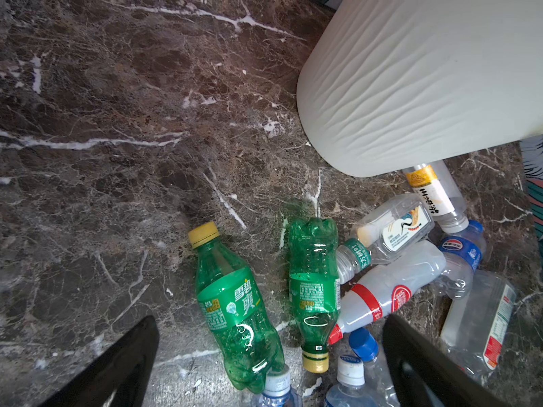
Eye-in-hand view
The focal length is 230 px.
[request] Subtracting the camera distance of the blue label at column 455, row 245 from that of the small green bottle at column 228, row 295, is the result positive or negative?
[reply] Negative.
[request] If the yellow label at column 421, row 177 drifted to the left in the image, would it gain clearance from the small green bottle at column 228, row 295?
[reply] No.
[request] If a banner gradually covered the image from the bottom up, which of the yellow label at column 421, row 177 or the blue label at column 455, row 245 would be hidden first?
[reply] The blue label.
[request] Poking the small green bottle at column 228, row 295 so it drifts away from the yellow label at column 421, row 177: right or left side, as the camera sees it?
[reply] Right.
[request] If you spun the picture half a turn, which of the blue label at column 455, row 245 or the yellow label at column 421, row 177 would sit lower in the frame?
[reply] The yellow label.
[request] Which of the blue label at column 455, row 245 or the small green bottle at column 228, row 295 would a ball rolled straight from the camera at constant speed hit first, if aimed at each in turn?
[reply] The small green bottle.
